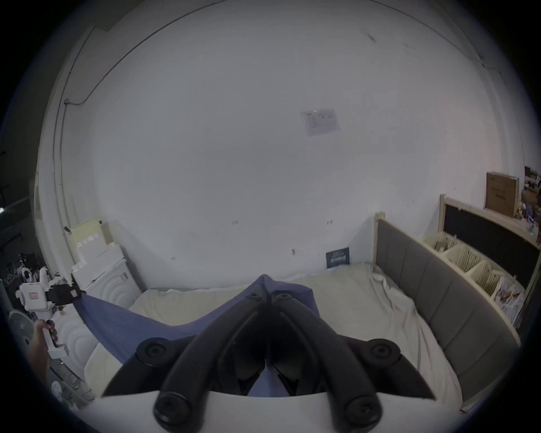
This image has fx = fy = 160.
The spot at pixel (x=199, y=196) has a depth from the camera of 101.2 cm.
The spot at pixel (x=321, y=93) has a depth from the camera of 79.1 cm.
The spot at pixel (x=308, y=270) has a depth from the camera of 110.5 cm.
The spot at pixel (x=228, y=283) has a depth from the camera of 116.6 cm.
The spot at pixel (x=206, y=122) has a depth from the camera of 87.6 cm.
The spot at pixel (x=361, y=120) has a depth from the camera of 81.8 cm.
